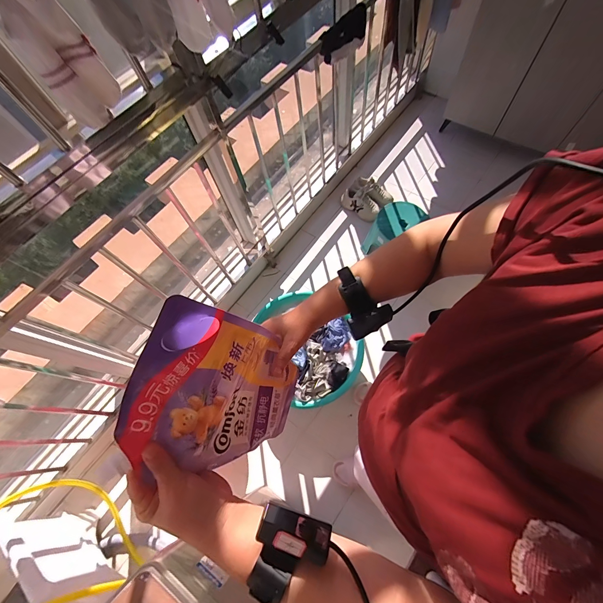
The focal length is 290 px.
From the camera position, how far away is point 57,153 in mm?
697

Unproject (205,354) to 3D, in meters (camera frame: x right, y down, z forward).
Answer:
(-0.102, 0.056, 0.309)

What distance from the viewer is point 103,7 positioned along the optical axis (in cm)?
54.3

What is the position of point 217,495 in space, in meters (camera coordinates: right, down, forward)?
(-0.089, 0.205, 0.311)

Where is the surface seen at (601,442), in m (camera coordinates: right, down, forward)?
(0.162, 0.076, 0.159)

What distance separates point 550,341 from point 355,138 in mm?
1799

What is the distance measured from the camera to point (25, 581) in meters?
0.866

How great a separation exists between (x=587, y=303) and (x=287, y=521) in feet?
0.974

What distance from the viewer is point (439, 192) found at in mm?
1744

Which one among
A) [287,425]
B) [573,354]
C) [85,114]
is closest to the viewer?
[573,354]

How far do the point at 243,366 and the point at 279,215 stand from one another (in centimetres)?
127.6

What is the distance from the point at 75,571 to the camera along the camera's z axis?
99.9cm

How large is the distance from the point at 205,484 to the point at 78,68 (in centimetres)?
77.9

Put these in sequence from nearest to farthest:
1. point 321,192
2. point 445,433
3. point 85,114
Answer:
point 445,433
point 85,114
point 321,192

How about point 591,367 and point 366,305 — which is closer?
point 591,367

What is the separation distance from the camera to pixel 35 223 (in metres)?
1.802

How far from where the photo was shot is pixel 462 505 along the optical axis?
20.5 cm

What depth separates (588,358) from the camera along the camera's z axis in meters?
0.178

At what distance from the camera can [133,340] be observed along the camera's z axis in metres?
1.682

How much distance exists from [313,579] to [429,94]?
271.6cm

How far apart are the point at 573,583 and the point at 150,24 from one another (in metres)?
0.947

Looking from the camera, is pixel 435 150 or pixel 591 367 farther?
pixel 435 150

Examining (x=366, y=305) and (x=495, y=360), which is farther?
(x=366, y=305)
